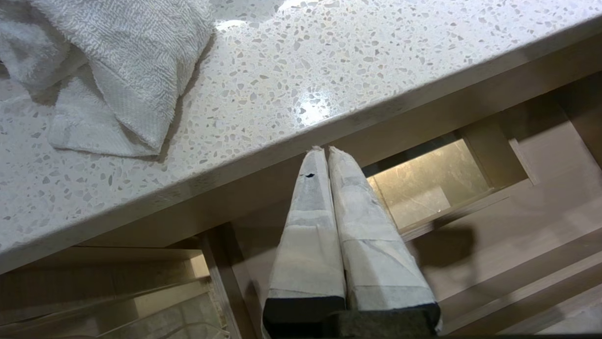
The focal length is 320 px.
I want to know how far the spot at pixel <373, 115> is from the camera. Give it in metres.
Roughly 0.204 m from the viewpoint.
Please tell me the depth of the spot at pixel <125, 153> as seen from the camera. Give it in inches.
That's 6.9 in.
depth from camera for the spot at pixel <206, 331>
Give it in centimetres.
Roughly 78.1 cm from the viewpoint.
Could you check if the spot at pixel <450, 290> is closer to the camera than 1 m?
yes
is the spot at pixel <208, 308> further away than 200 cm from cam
no
